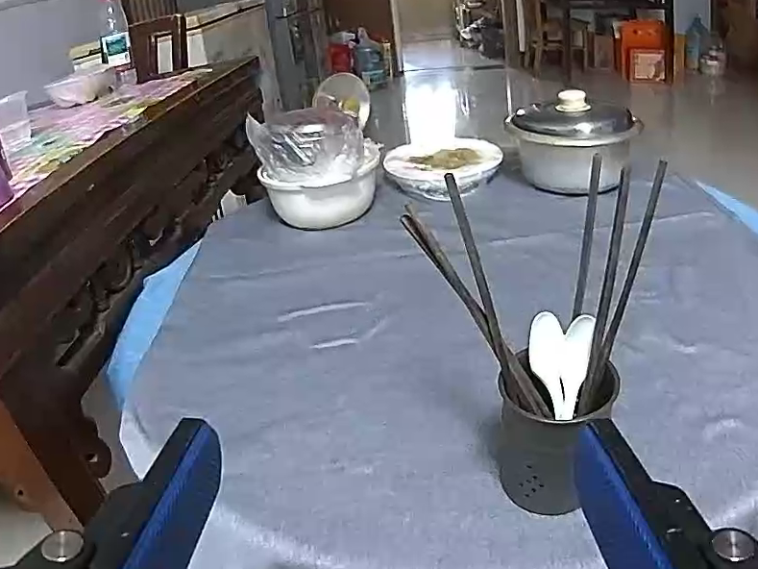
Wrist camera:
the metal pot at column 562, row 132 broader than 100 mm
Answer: Yes
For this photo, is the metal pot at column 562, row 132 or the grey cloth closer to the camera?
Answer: The grey cloth
